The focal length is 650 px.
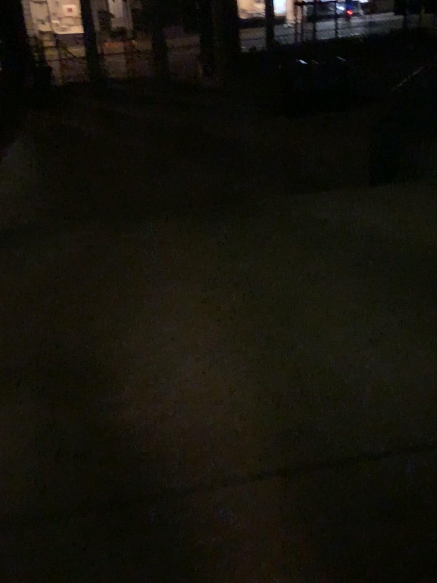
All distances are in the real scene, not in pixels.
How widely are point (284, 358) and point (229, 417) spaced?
16.2 inches

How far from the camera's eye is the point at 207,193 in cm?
451

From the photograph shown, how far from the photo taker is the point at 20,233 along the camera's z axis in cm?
400

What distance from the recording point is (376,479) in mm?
2018

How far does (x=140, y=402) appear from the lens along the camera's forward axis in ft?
8.05

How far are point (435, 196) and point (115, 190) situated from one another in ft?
7.25

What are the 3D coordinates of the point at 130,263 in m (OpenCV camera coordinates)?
(-0.47, -0.15, 3.52)

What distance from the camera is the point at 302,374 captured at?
8.31 feet

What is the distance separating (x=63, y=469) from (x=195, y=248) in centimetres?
172

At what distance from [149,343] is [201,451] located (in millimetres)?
727

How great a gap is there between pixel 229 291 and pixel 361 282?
0.64 meters

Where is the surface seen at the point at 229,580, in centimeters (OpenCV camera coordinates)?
(3, 75, 176)

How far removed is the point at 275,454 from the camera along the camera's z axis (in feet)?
7.06

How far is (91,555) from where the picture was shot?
1863 mm

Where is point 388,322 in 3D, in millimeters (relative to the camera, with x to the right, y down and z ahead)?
(736, 133, 2816)

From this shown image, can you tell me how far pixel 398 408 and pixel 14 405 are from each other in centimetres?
140

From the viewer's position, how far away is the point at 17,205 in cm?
448

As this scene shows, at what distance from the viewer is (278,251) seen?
11.6ft
